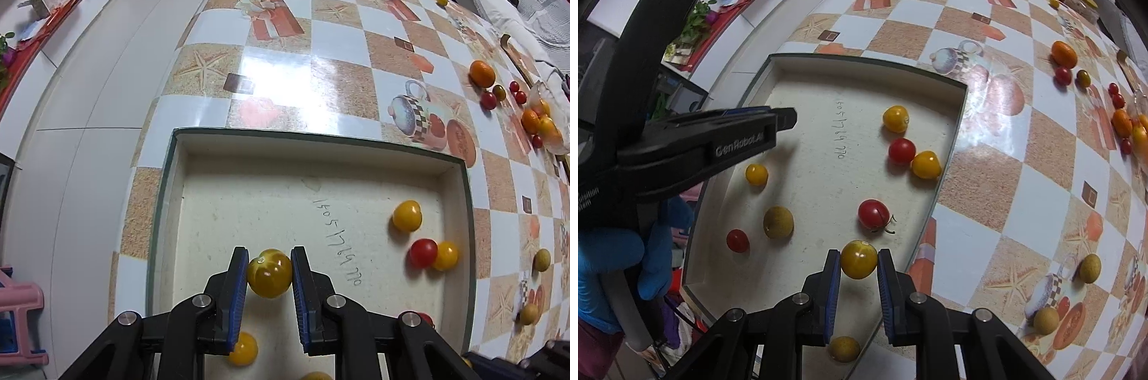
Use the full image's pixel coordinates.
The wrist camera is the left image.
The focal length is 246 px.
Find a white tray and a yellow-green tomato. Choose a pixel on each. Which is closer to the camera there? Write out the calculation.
White tray: at (463, 193), depth ~ 14.1 cm
Yellow-green tomato: at (269, 272), depth ~ 10.8 cm
Compare the depths: 10.8 < 14.1
Closer: yellow-green tomato
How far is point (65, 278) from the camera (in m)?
0.648
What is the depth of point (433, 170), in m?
0.162
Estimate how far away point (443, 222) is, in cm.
16.2
